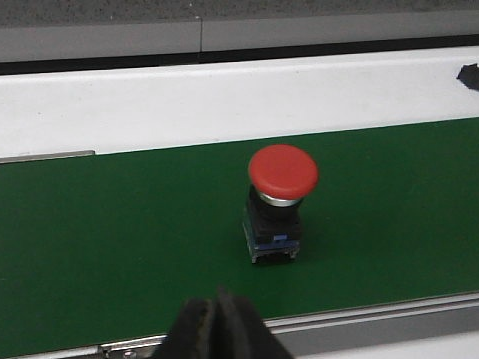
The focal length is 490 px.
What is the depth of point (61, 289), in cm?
30.6
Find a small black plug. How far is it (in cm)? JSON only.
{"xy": [473, 77], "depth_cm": 53.0}
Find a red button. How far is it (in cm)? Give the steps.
Location: (284, 172)
Endpoints: (251, 161), (316, 182)
Apparent size = √((316 − 251)² + (182 − 161)²) = 68 px
Actual size ≈ 3.7 cm
Depth = focal length × actual size / apparent size = 490 × 3.7 / 68 = 26.7 cm
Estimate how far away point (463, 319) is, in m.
0.350
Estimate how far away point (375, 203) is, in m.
0.352
